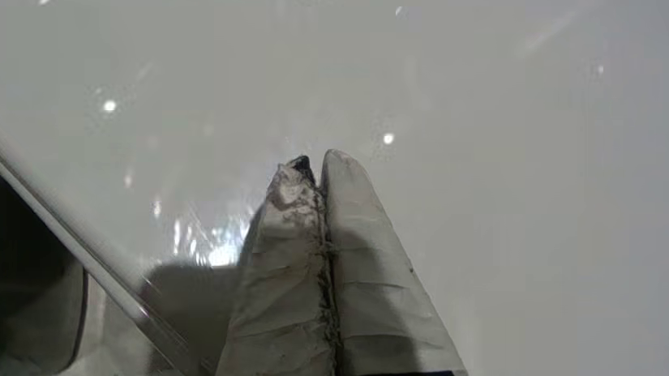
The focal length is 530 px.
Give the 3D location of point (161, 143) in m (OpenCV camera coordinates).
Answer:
(-0.059, -0.015, 0.175)

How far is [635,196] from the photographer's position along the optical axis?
216 millimetres

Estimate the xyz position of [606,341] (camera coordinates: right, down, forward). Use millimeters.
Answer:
(98, 56, 204)

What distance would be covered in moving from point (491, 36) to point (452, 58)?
0.80 inches

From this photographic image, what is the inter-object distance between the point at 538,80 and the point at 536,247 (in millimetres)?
65

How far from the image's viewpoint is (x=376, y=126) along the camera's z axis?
0.638 feet

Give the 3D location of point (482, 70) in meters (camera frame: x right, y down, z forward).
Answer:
(0.054, -0.044, 0.208)

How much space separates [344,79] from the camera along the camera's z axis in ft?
0.633

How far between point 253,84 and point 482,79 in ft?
0.282

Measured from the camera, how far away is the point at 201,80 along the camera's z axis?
178mm

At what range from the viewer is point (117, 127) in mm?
172

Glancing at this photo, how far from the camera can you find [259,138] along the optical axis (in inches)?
7.22

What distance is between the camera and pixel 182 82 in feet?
0.578

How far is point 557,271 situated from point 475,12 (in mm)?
102

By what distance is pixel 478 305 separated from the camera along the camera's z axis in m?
0.194

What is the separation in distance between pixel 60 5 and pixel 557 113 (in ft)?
0.608

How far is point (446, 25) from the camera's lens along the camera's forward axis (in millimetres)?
209
